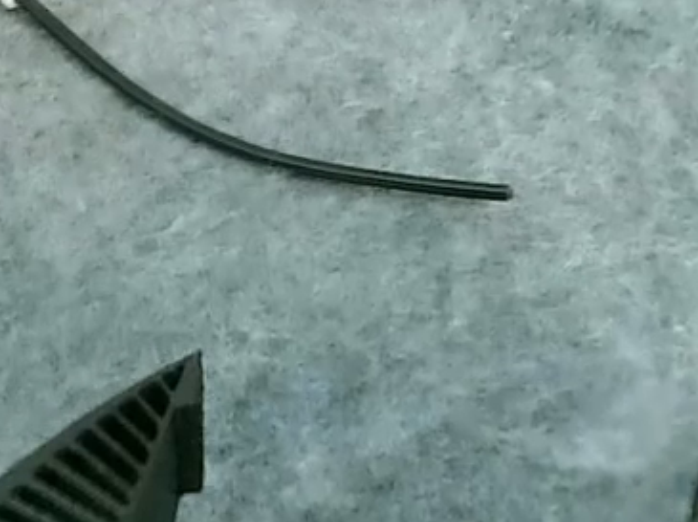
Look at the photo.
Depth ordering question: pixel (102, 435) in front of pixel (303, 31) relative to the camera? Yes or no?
yes
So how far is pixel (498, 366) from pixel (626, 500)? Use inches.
1.3
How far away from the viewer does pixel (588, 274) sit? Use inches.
7.1
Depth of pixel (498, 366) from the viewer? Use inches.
7.1
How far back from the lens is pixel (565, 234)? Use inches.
7.2
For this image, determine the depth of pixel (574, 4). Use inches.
7.4
